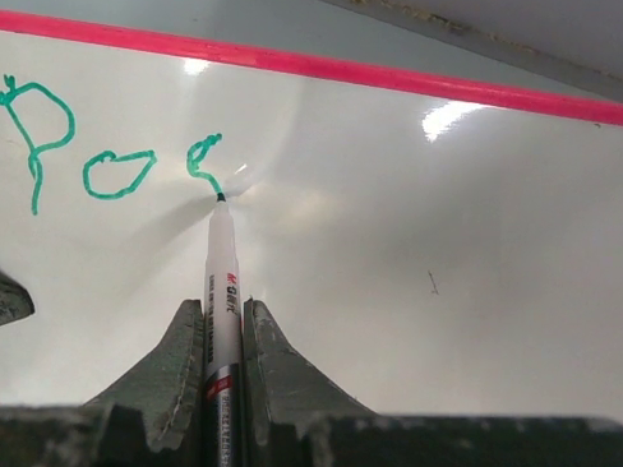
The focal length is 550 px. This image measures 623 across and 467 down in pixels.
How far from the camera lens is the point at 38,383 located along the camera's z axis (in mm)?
238

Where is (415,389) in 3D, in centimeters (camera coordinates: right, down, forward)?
(4.0, 6.2, 22.4)

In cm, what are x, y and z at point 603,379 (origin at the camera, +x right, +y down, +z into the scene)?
(10.7, 5.5, 22.0)

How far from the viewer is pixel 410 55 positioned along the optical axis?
0.459 metres

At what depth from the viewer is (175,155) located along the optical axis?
186 mm

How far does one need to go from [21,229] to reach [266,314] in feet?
0.416

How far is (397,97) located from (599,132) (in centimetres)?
6.1

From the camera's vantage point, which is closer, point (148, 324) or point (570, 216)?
point (570, 216)

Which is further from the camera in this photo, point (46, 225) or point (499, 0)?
point (499, 0)

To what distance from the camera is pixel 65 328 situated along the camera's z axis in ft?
0.730

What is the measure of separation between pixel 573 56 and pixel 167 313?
40.9 centimetres

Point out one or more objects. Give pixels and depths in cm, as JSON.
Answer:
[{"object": "thin white marker", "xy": [222, 272], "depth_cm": 14.8}]

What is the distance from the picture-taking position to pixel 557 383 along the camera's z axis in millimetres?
221

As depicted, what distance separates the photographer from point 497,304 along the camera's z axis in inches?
8.10

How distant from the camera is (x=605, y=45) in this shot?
1.496ft

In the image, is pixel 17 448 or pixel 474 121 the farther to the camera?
pixel 474 121

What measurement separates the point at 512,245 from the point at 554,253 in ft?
0.047

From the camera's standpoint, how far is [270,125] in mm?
181
